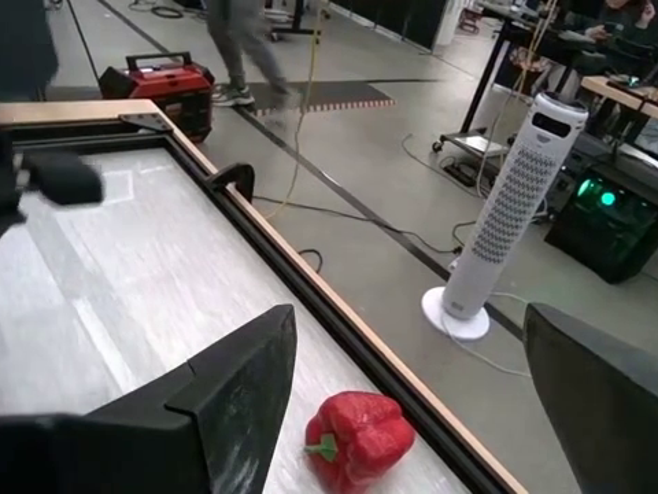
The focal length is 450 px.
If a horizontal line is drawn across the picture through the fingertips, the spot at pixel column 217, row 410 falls below it.
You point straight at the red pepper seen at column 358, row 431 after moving 1.9 centimetres to the left and 18.8 centimetres down.
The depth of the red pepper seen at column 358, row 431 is 33.4 centimetres.
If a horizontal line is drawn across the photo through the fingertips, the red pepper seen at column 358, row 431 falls below it.
